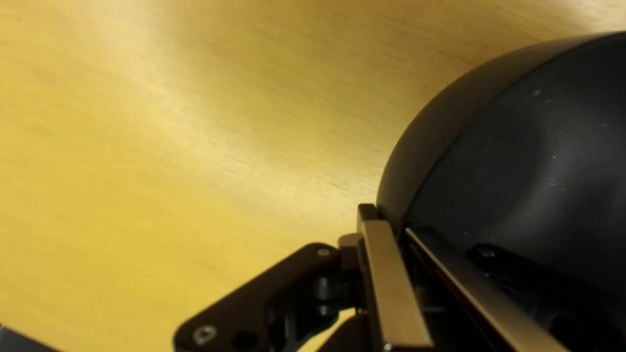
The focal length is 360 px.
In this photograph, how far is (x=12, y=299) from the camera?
63.1 cm

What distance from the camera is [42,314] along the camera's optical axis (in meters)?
0.632

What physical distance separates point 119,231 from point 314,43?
0.345 meters

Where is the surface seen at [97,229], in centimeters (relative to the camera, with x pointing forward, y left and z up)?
(45.4, 27.5, -6.5)

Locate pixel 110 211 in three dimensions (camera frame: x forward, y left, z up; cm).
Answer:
(42.8, 24.4, -4.1)

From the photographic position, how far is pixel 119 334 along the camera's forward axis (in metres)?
0.599

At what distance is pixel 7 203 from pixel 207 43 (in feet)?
1.312

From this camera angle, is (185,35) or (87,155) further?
(87,155)

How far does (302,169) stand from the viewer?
324 millimetres

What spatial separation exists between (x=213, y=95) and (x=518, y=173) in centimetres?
23.6

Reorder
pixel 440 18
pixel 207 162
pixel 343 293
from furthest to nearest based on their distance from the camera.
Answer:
pixel 207 162 > pixel 440 18 > pixel 343 293

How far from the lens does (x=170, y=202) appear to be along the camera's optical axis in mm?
393

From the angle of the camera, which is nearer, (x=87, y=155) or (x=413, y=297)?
(x=413, y=297)

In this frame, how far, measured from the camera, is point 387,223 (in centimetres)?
13.9

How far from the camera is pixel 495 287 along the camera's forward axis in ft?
0.312

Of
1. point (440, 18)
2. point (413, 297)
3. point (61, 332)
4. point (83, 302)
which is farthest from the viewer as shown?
point (61, 332)

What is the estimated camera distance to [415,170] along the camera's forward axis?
13.2 cm

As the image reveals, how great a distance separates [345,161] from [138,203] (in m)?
0.251

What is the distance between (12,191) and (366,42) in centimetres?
48.1

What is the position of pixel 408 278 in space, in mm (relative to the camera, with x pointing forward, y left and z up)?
(98, -26, -28)

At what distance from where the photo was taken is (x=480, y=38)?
0.233m

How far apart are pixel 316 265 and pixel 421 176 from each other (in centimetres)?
4.9

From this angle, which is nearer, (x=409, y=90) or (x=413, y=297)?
(x=413, y=297)
